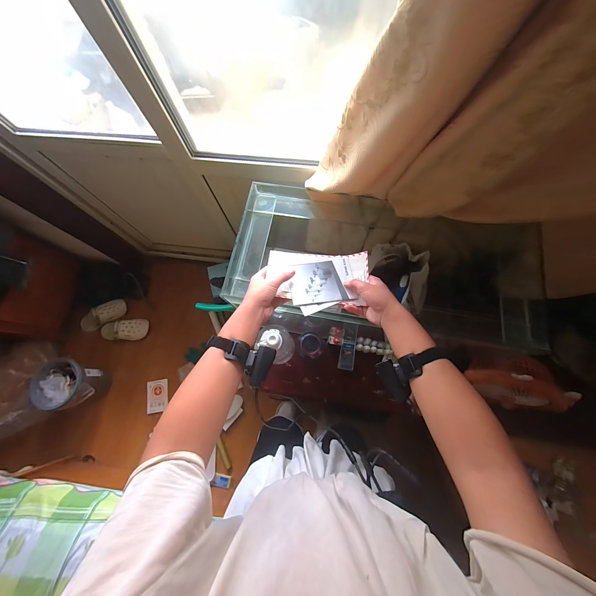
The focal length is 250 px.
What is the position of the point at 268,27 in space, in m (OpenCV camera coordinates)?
(-0.192, -1.746, 1.636)

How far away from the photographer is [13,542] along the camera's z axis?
888 mm

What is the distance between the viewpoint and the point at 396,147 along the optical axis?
16.80 inches

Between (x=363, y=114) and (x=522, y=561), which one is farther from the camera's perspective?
(x=363, y=114)

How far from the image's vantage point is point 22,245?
1.123m

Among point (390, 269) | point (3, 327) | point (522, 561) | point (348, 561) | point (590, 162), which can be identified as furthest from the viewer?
point (3, 327)

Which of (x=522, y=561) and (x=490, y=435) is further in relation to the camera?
(x=490, y=435)

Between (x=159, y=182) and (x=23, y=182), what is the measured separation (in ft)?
1.785

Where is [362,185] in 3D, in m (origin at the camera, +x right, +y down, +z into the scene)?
(0.143, -0.248, 0.560)

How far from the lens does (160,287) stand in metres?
1.570

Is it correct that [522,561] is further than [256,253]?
No

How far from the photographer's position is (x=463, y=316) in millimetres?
986

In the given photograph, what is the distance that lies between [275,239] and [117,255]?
3.798 ft

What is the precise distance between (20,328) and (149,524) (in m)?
1.714

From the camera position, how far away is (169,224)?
4.479ft

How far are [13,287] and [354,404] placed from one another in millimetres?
1614

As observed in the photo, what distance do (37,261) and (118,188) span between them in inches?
21.59

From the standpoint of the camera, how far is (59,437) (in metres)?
1.414

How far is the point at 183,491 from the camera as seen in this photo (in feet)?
0.910

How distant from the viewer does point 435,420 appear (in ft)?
1.187

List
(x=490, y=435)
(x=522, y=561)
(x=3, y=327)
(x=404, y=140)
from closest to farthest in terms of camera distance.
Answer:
(x=522, y=561) → (x=490, y=435) → (x=404, y=140) → (x=3, y=327)

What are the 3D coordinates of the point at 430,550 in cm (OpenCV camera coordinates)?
(14.8, 28.3, 28.4)

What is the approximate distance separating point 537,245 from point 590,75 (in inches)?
17.46
